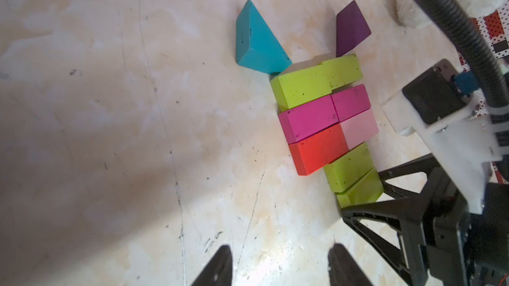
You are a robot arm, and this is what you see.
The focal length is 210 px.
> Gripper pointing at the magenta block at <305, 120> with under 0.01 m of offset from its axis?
no
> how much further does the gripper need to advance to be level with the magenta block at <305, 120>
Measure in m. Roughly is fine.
~0.12 m
